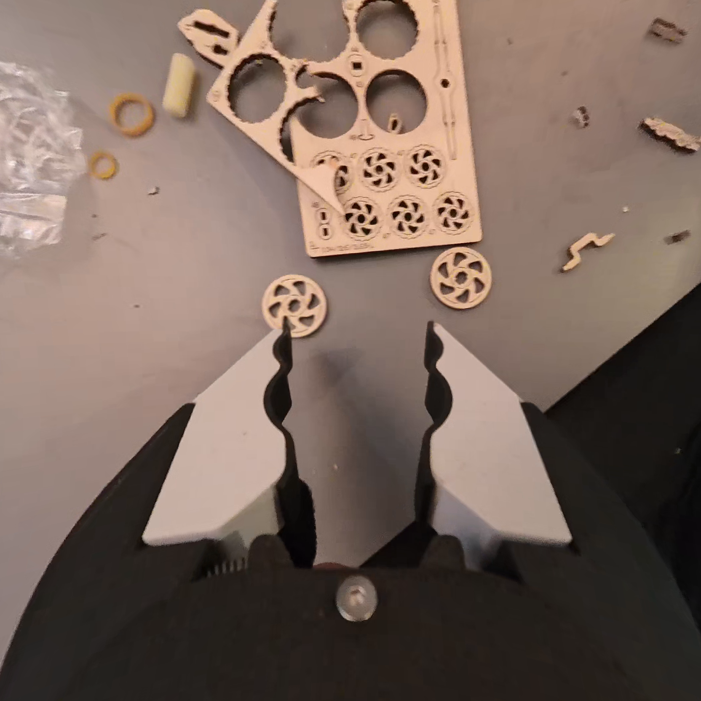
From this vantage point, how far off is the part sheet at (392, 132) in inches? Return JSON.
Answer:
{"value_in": 7.0}
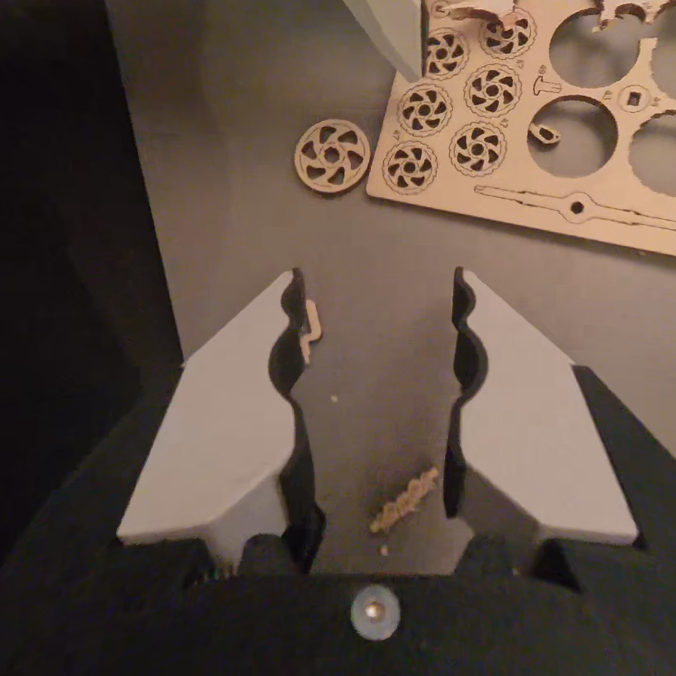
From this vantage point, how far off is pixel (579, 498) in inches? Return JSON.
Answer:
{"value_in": 2.5}
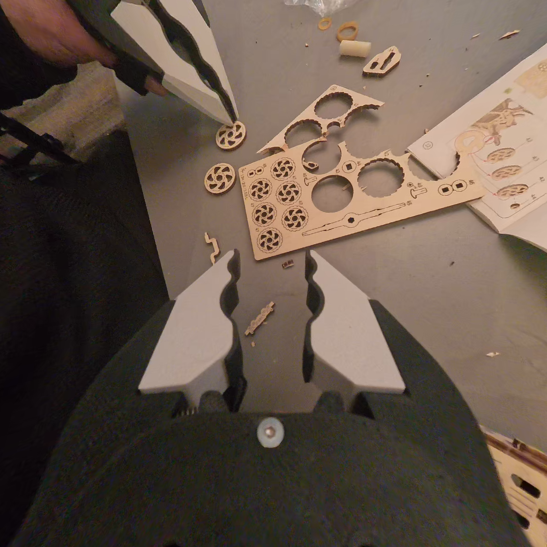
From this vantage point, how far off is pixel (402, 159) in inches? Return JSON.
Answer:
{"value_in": 6.7}
